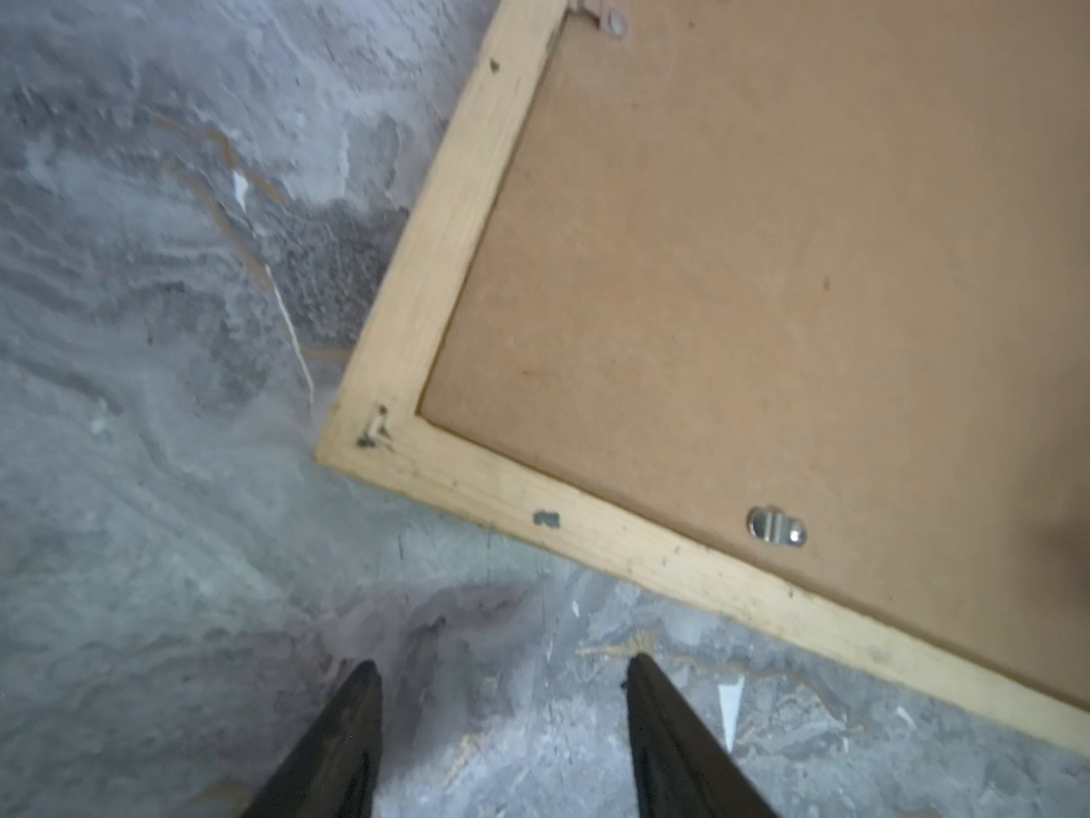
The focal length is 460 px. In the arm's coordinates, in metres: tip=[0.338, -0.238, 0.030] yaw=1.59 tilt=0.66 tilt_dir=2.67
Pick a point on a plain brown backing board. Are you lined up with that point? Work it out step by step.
Plain brown backing board: at (800, 294)
Going straight down, the gripper lands at: (471, 653)
Gap right in the image: about 0.102 m
Gap up in the image: about 0.092 m
Image right, in the arm's axes = (cos(yaw), sin(yaw)) = (cos(1.59), sin(1.59)) = (-0.019, 1.000)
Image up, in the arm's axes = (-sin(yaw), cos(yaw)) = (-1.000, -0.019)
Move = gap right * image right + gap up * image up = 0.102 * (-0.019, 1.000) + 0.092 * (-1.000, -0.019) = (-0.094, 0.100) m
New position = tip + move = (0.338, -0.238) + (-0.094, 0.100) = (0.244, -0.138) m
Length of the move = sqrt((-0.094)^2 + 0.100^2) = 0.137 m
Lined up (within 0.02 m)? 0.137 >= 0.02, so no
